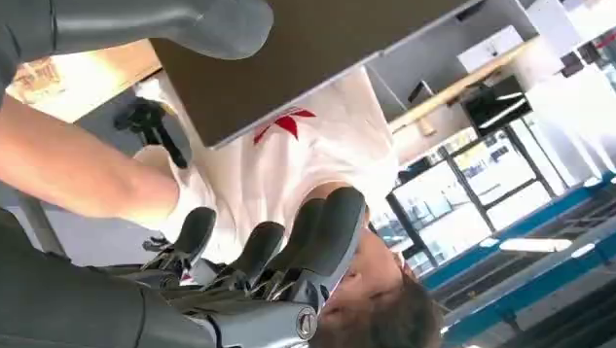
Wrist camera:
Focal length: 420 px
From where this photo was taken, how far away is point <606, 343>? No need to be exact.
3.20 metres

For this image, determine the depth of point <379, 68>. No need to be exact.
2.91 metres

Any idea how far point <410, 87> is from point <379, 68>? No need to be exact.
0.24 metres

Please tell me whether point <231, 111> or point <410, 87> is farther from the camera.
point <410, 87>

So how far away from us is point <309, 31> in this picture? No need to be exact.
0.30 metres

